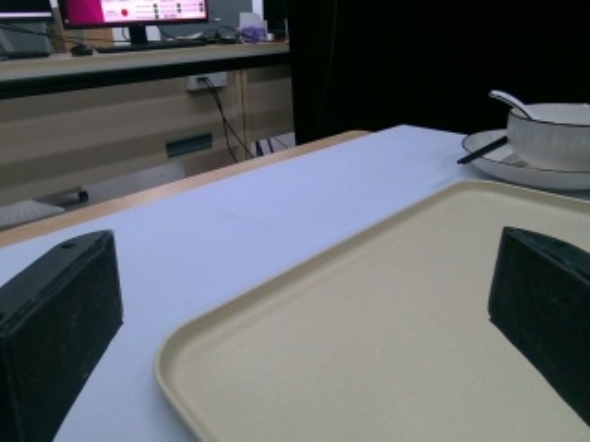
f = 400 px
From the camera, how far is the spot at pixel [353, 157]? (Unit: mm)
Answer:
561
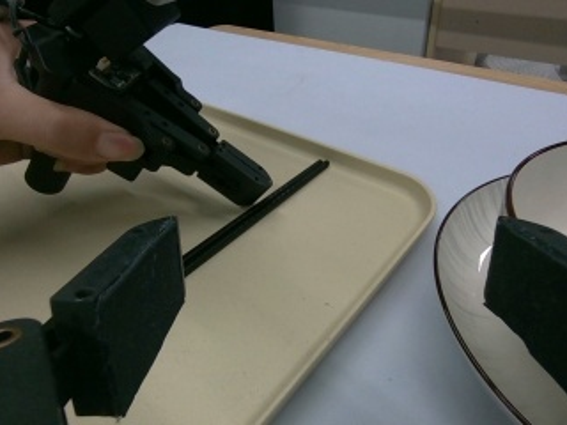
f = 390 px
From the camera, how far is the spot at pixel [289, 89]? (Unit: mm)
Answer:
409
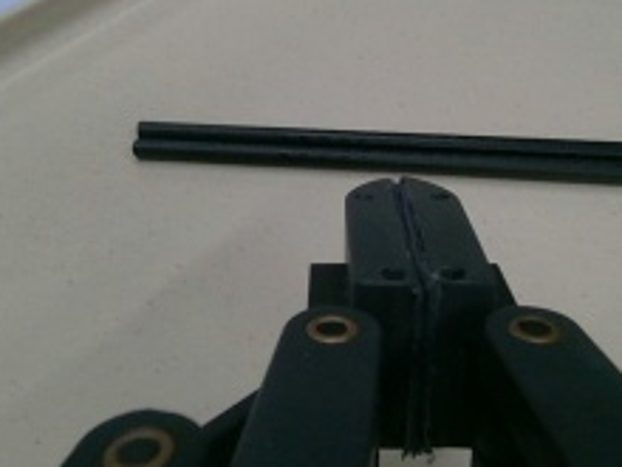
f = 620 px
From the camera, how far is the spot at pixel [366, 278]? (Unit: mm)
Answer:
75
